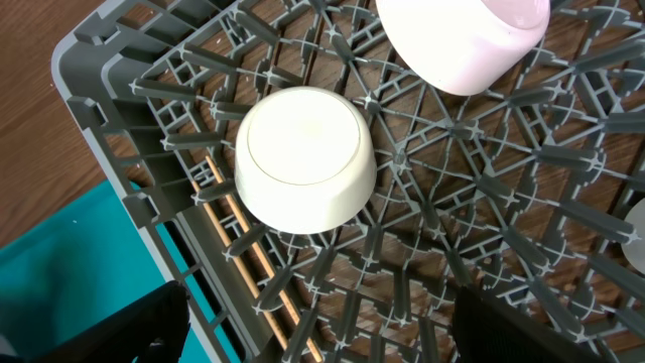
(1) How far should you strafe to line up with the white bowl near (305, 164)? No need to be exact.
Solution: Best guess: 1 centimetre to the left.
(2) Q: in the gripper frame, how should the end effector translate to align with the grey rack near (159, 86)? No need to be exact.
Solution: Correction is 14 centimetres to the left and 3 centimetres up.
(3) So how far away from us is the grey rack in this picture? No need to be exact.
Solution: 29 centimetres.
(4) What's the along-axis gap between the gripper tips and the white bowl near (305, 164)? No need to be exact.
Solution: 14 centimetres forward.
